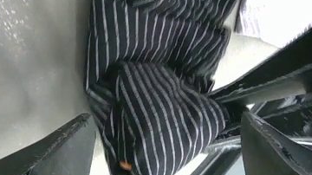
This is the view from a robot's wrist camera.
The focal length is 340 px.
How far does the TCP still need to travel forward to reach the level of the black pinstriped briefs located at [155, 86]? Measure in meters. Around 0.02 meters to go.
